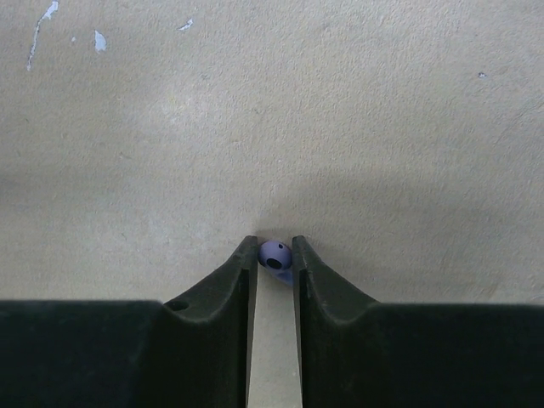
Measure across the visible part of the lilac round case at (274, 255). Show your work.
Actual size ≈ 1.7 cm
Endpoints: (274, 240), (276, 277)
Size in pixels = √((276 - 274)² + (277 - 240)²) = 37 px
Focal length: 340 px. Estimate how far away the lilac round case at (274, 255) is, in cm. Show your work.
Distance from the camera = focal length · actual size / size in pixels = 340 · 1.7 / 37 = 15.6 cm
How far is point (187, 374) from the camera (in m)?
0.04
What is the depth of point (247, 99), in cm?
13.7
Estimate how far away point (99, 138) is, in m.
0.15
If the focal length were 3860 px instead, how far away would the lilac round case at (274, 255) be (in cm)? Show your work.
Distance from the camera = focal length · actual size / size in pixels = 3860 · 1.7 / 37 = 177.4 cm
